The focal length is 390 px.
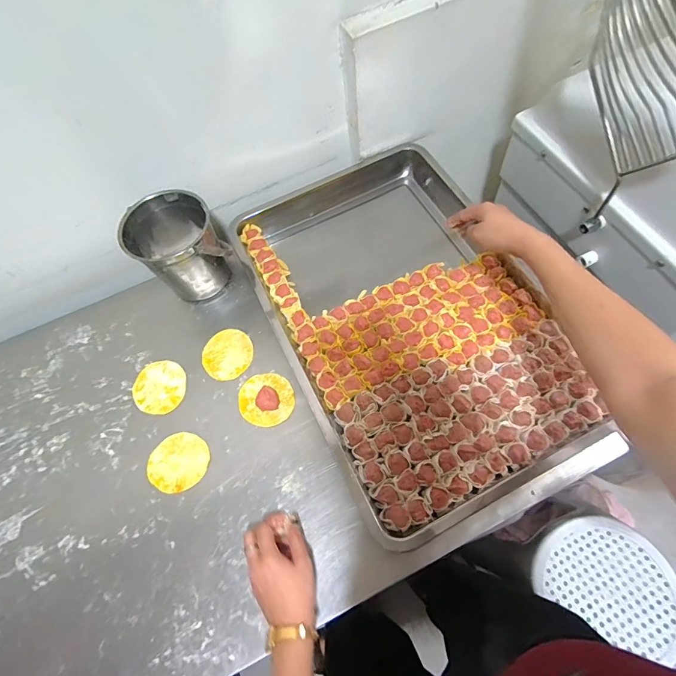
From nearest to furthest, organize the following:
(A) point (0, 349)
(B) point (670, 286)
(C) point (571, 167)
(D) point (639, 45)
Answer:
(D) point (639, 45) → (B) point (670, 286) → (C) point (571, 167) → (A) point (0, 349)

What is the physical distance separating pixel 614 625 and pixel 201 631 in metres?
0.726

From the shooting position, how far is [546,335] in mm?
544

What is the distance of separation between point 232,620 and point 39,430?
15.99 inches

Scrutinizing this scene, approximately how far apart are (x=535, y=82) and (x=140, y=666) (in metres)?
1.098

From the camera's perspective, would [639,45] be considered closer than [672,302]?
Yes

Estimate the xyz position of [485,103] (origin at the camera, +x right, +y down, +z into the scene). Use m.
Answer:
(0.277, -0.436, 0.721)

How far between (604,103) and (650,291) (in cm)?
28.7

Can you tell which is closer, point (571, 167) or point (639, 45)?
point (639, 45)

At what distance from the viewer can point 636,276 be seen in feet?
1.966

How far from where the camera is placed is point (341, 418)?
53.3 cm

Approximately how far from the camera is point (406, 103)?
67.7cm

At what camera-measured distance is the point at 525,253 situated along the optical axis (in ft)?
1.452

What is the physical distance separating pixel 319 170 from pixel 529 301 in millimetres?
439

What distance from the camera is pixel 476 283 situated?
0.602m

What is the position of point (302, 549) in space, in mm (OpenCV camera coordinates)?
(-41, 255, 459)

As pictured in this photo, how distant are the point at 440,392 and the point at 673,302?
15.13 inches

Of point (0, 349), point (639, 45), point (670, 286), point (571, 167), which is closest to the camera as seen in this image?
point (639, 45)

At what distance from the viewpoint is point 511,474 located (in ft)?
1.576

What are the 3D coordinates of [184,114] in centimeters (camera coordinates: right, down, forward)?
(-22.4, -32.8, 58.7)

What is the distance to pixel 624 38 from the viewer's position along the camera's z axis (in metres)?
0.441

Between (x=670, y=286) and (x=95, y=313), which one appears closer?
(x=670, y=286)

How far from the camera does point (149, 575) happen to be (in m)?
0.499
